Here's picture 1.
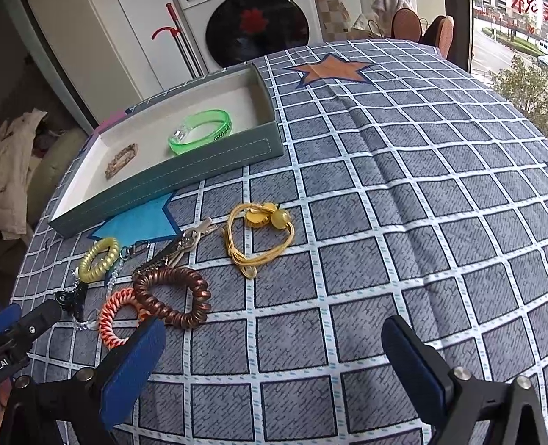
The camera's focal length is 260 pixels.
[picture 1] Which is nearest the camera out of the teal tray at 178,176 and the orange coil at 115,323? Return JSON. {"value": "orange coil"}
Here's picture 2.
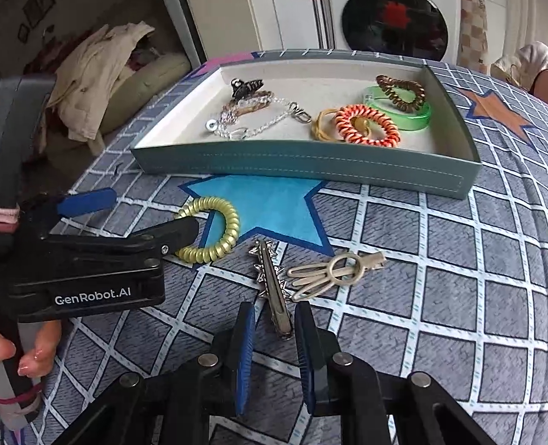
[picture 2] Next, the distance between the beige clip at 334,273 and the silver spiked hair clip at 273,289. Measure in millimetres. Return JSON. {"value_mm": 34}
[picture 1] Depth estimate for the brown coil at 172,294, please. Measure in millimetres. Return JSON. {"value_mm": 167}
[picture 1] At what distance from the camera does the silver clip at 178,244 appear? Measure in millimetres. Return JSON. {"value_mm": 176}
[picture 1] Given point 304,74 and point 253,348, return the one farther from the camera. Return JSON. {"value": "point 304,74"}
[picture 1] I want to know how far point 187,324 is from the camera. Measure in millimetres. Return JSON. {"value_mm": 142}
